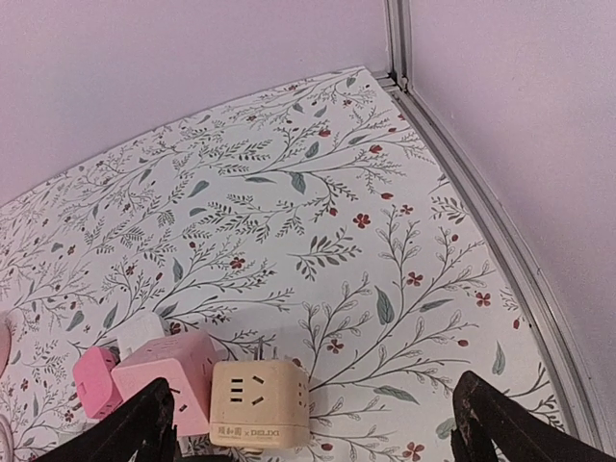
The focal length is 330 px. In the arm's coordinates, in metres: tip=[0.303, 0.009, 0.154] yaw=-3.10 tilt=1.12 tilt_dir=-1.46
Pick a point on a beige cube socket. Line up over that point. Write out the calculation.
Beige cube socket: at (258, 404)
Going straight down, the gripper lands at: (342, 429)
Gap right in the image ≈ -0.048 m
Gap up in the image ≈ 0.013 m
Image right, in the arm's axes = (cos(yaw), sin(yaw)) = (cos(-3.10), sin(-3.10)) = (-0.999, -0.042)
Image up, in the arm's axes = (-sin(yaw), cos(yaw)) = (0.042, -0.999)
Move = gap right × image right + gap up × image up = -0.048 × (-0.999, -0.042) + 0.013 × (0.042, -0.999) = (0.048, -0.011) m
New position = tip + move = (0.303, 0.009) + (0.048, -0.011) = (0.351, -0.002) m
Length of the move = √(0.048² + (-0.011)²) = 0.049 m
Lined up already (within 0.02 m)? 0.049 ≥ 0.02, so no
